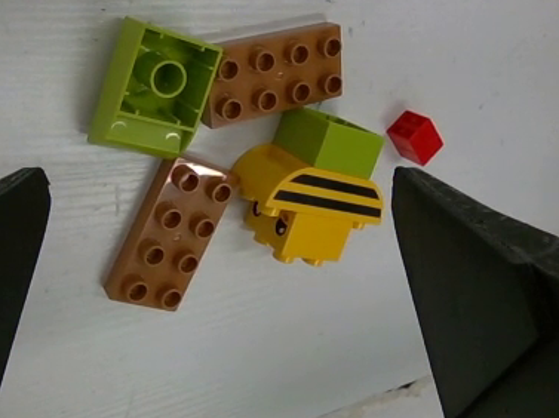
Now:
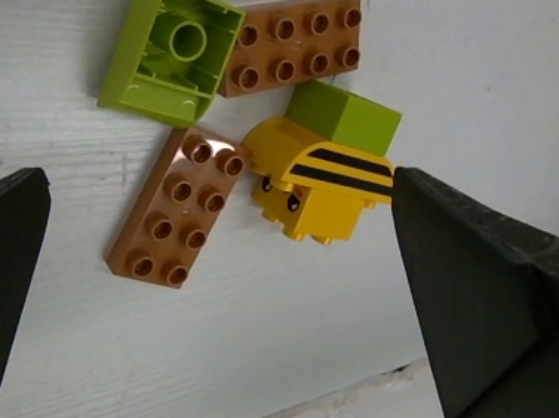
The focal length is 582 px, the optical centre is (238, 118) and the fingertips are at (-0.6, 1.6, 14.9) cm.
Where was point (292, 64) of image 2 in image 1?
[274, 94]
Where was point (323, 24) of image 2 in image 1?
[304, 54]
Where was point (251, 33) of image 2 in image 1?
[232, 67]
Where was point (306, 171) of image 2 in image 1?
[290, 196]
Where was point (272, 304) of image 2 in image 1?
[269, 324]
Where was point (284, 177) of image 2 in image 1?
[268, 203]
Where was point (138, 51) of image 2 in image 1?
[121, 90]
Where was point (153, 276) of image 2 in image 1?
[148, 300]
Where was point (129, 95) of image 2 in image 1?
[115, 132]
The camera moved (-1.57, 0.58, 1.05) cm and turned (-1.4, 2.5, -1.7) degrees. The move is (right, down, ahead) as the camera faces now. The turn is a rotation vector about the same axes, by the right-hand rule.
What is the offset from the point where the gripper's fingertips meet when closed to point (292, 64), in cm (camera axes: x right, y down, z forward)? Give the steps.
Same point in image 1: (274, 94)
Lens distortion: small
With the camera's turn undone = (274, 94) rotated by (1.4, -2.5, 1.7) degrees = (249, 80)
Parallax in x = 249 - 292 = -43 px
Pixels from centre = 249 - 238 = 11 px
Depth = (focal length × move right - pixels from centre × move ahead) / parallax = (582 × (-1.57) - 11 × 1.05) / (-43) = (-913.74 - 11.55) / (-43) = -925.29 / (-43) = 21.5 cm
Right of the camera = (x - centre x) × depth / focal length = (292 - 238) × 21.5 / 582 = 2.0 cm
Down from the camera = (y - centre y) × depth / focal length = (64 - 118) × 21.5 / 582 = -2.0 cm
Offset = (right, down, depth) - fingertips = (2.0, -2.0, 21.5) - (-0.6, 1.6, 14.9) = (2.6, -3.6, 6.6) cm
If I closed now, would that point be between the fingertips? no
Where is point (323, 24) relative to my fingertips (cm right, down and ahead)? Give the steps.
Same point in image 1: (304, 54)
Lens distortion: small
With the camera's turn undone = (304, 54) rotated by (1.4, -2.5, 1.7) degrees = (281, 41)
Parallax in x = 281 - 323 = -42 px
Pixels from centre = 281 - 238 = 43 px
Depth = (focal length × move right - pixels from centre × move ahead) / parallax = (582 × (-1.57) - 43 × 1.05) / (-42) = (-913.74 - 45.15) / (-42) = -958.89 / (-42) = 22.8 cm
Right of the camera = (x - centre x) × depth / focal length = (323 - 238) × 22.8 / 582 = 3.3 cm
Down from the camera = (y - centre y) × depth / focal length = (24 - 118) × 22.8 / 582 = -3.7 cm
Offset = (right, down, depth) - fingertips = (3.3, -3.7, 22.8) - (-0.6, 1.6, 14.9) = (3.9, -5.3, 7.9) cm
If I closed now, would that point be between the fingertips? no
